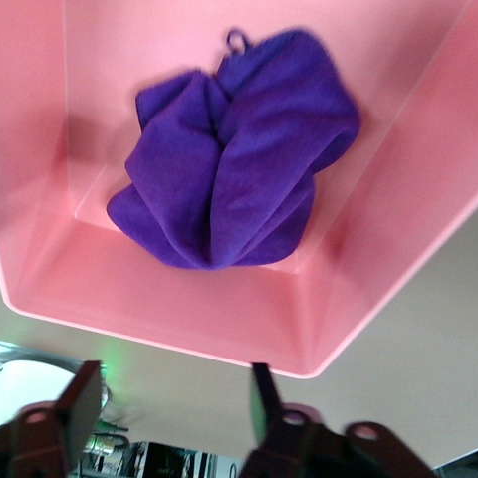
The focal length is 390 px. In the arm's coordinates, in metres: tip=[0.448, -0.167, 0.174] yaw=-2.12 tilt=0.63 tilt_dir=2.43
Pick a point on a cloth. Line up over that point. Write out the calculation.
Cloth: at (232, 148)
Where the gripper would land: (207, 206)
Gap right in the picture ≈ 0.014 m
Gap up in the picture ≈ 0.038 m
Picture right, in the arm's axes = (cos(yaw), sin(yaw)) = (cos(-2.12), sin(-2.12)) = (-0.522, -0.853)
Picture up, in the arm's axes = (-sin(yaw), cos(yaw)) = (0.853, -0.522)
Move = gap right * picture right + gap up * picture up = 0.014 * (-0.522, -0.853) + 0.038 * (0.853, -0.522) = (0.025, -0.032) m
Target = tip + move = (0.448, -0.167) + (0.025, -0.032) = (0.473, -0.199) m
Length of the move = sqrt(0.025^2 + (-0.032)^2) = 0.041 m
Lined up already (within 0.02 m)? 0.041 >= 0.02, so no
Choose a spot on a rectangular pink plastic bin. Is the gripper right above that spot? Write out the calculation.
Rectangular pink plastic bin: at (46, 75)
Where the gripper would land: (207, 206)
Gap right in the picture ≈ -0.101 m
Gap up in the picture ≈ 0.073 m
Picture right, in the arm's axes = (cos(yaw), sin(yaw)) = (cos(-2.12), sin(-2.12)) = (-0.522, -0.853)
Picture up, in the arm's axes = (-sin(yaw), cos(yaw)) = (0.853, -0.522)
Move = gap right * picture right + gap up * picture up = -0.101 * (-0.522, -0.853) + 0.073 * (0.853, -0.522) = (0.115, 0.048) m
Target = tip + move = (0.448, -0.167) + (0.115, 0.048) = (0.563, -0.119) m
Length of the move = sqrt(0.115^2 + 0.048^2) = 0.125 m
Lined up (within 0.02 m)? 0.125 >= 0.02, so no
